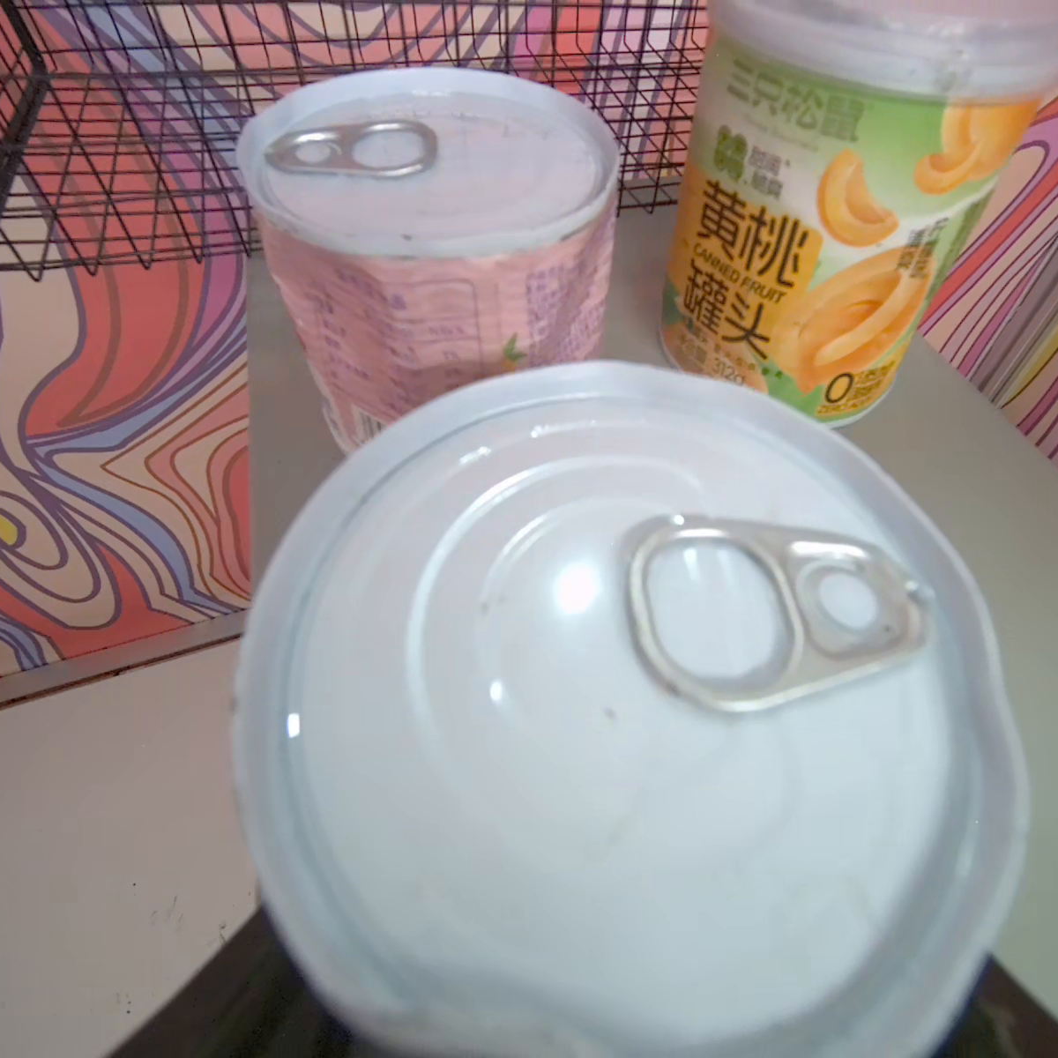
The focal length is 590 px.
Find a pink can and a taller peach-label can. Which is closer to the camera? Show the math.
Pink can: at (436, 248), depth ≈ 10.1 cm
Taller peach-label can: at (839, 210), depth ≈ 12.5 cm
Depths: 10.1 < 12.5
Closer: pink can
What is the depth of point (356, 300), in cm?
11.1
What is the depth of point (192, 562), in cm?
47.8
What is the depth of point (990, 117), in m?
0.113
